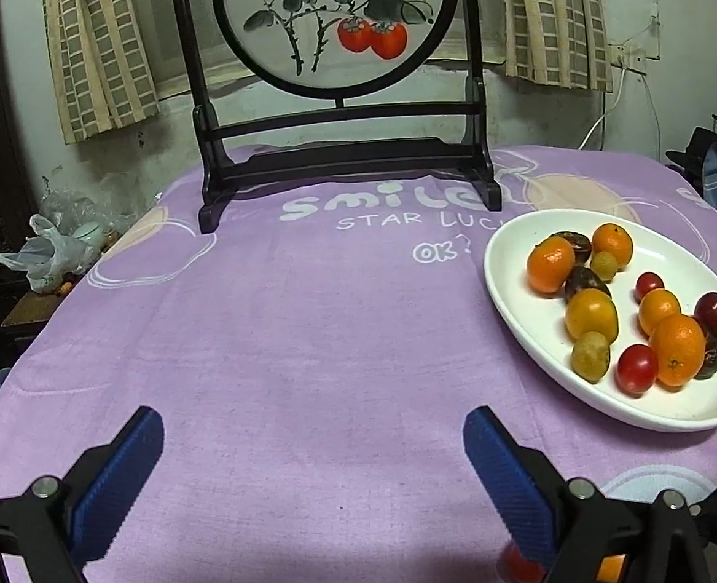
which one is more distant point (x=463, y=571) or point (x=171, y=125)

point (x=171, y=125)

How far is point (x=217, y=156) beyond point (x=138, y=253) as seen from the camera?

8.0 centimeters

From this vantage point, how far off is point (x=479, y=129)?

41.9 centimeters

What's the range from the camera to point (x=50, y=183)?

103.1 centimeters

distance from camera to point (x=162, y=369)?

23.5 centimeters

